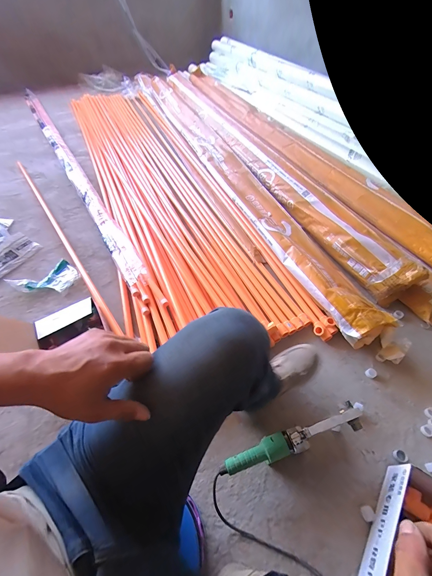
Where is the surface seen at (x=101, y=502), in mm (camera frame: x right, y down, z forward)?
(-145, 272, 323)

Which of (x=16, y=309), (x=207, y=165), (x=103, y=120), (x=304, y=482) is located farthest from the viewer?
(x=103, y=120)

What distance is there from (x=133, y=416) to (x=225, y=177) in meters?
1.47

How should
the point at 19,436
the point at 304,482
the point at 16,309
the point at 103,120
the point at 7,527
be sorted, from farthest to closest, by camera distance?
the point at 103,120 → the point at 16,309 → the point at 19,436 → the point at 304,482 → the point at 7,527

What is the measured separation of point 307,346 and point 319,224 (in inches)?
25.61

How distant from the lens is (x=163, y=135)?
76.09 inches

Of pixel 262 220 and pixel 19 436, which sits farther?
pixel 262 220

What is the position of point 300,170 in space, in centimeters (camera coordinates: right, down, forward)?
(47.7, -66.2, 143.3)

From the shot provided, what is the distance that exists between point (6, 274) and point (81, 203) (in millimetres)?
556

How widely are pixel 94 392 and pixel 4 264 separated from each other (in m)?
1.18

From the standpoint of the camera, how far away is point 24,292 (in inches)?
41.71

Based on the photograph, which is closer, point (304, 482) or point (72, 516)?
point (72, 516)

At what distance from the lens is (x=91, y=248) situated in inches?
48.65

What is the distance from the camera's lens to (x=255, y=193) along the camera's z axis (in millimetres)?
1400

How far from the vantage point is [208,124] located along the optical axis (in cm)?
190.2

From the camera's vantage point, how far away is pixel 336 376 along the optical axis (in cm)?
82.3

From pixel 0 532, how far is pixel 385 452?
32.74 inches

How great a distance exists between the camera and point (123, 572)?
12.07 inches

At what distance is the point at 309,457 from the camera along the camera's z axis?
68.2 centimetres

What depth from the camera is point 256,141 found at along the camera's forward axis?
165.4 centimetres

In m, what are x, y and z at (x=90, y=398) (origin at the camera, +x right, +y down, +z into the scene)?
(-0.144, 0.126, 0.291)

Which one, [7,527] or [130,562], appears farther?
[130,562]

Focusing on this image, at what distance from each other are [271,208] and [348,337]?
2.486ft
